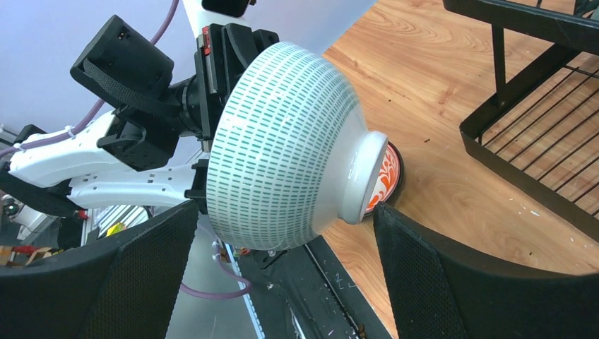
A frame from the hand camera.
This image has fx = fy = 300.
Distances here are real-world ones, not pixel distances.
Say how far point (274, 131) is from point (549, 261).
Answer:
341 mm
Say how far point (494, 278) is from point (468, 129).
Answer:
356 mm
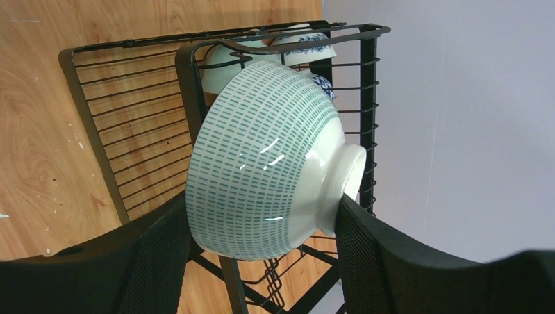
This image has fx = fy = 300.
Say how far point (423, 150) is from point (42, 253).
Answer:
623 mm
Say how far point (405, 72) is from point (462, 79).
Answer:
97 mm
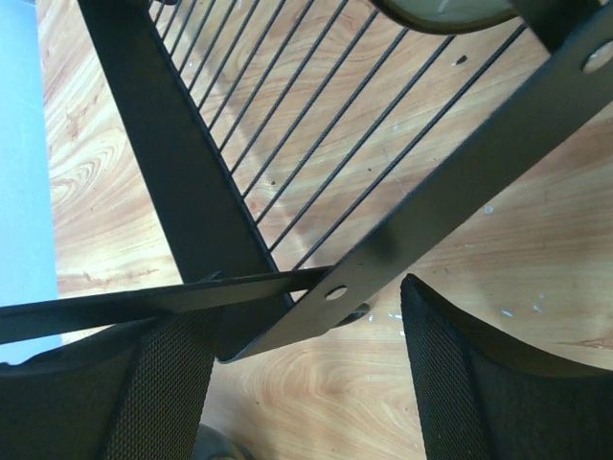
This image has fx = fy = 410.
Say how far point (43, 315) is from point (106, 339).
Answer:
14 mm
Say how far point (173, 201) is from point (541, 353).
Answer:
178 mm
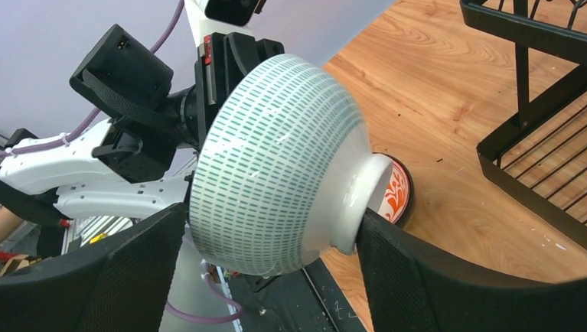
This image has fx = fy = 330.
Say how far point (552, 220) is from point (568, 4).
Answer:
350 mm
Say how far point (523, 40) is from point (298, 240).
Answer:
193 mm
